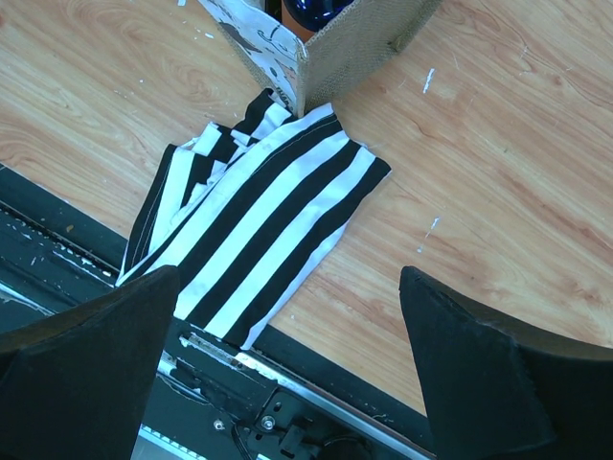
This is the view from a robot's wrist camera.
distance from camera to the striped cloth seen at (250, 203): 351 millimeters
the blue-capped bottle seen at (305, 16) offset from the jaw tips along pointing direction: 173 millimeters
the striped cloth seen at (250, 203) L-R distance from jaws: Left 44 millimeters
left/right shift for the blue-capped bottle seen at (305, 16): Right 7 millimeters
